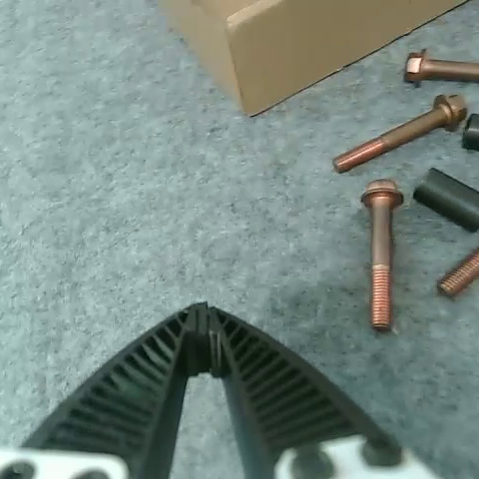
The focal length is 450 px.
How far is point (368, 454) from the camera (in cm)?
7.5
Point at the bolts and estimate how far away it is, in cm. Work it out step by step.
Position in the image: (379, 250)
Edge pixels: (382, 180), (382, 330)
Size in pixels = 330 - 180 = 150 px
Physical size: about 7.5 cm
Depth = focal length * physical size / size in pixels = 450 * 7.5 / 150 = 22.5 cm
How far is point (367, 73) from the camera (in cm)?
28.3
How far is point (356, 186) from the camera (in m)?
0.247
